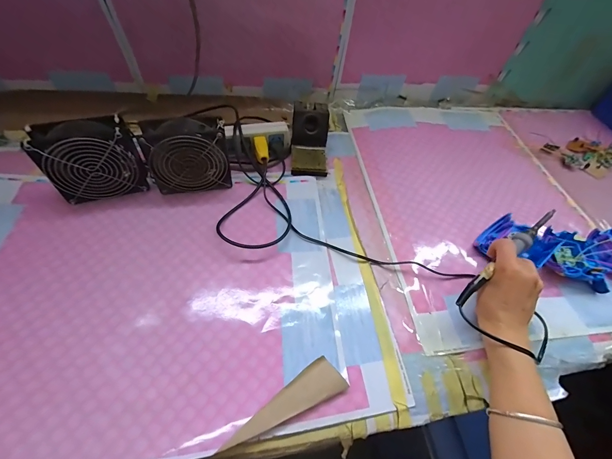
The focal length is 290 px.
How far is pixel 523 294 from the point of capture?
349 mm

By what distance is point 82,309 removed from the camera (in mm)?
376

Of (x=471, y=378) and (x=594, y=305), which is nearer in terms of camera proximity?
(x=471, y=378)

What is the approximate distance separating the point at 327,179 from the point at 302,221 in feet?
0.383

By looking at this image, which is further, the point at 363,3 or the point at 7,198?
the point at 363,3

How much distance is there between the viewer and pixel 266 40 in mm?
665

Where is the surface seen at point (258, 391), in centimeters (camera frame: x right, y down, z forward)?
(-5.5, 18.8, 34.0)

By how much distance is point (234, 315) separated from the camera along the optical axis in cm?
38.9

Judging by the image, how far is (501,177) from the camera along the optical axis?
58.9 centimetres

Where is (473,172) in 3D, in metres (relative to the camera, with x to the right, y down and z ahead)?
(0.336, -0.113, 0.587)

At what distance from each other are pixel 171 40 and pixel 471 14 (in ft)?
1.990

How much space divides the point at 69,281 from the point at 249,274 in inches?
9.39

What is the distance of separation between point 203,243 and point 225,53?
16.96 inches

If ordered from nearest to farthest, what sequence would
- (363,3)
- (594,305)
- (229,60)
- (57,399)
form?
(57,399)
(594,305)
(363,3)
(229,60)

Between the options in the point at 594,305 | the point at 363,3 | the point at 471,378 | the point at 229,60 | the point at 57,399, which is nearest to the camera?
the point at 57,399

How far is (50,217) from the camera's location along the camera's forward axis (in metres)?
0.452

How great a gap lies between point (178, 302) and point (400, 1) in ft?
2.185

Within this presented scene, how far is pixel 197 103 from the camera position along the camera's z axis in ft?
1.987

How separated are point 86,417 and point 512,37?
96.9 cm

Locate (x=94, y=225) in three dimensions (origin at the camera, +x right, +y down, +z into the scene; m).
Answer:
(-0.327, -0.006, 0.452)

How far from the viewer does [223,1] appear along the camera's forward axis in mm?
547

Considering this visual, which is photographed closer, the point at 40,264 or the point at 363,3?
the point at 40,264

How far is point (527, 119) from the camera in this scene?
0.732 m
